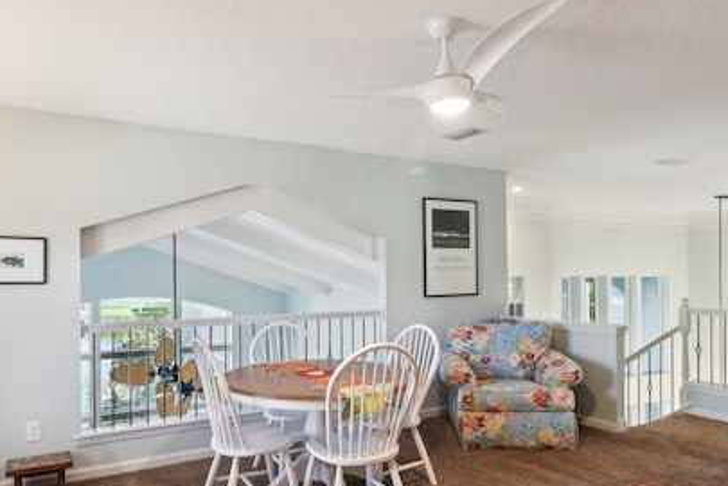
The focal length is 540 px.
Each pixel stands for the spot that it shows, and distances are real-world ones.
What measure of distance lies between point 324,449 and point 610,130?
309 cm

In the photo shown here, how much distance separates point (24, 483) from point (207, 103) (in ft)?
8.39

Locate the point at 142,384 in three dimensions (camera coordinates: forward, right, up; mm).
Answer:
(3756, -1604, -1024)

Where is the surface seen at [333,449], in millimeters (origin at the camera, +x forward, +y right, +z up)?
(2565, -152, -1004)

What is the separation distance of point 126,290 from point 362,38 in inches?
266

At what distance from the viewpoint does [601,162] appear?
522cm

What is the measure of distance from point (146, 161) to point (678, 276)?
867cm

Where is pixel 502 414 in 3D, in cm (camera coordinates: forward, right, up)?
(398, 101, -127)

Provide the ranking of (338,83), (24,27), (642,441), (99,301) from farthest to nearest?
(99,301), (642,441), (338,83), (24,27)

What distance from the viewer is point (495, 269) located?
17.6 feet

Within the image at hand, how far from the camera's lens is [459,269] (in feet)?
16.7

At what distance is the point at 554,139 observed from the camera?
14.2 feet

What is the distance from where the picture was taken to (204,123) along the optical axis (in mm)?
3591

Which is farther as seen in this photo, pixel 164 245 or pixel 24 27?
pixel 164 245

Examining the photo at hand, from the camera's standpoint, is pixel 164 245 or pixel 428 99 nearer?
pixel 428 99

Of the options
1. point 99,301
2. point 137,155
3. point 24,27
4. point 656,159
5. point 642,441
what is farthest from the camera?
point 99,301

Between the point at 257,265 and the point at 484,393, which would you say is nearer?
the point at 484,393

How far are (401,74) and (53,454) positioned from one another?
3030mm

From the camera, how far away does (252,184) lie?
3994mm

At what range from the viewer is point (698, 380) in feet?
17.2

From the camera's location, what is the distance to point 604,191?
691 cm

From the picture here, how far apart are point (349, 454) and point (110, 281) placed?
646 centimetres

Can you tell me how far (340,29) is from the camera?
2.37 metres
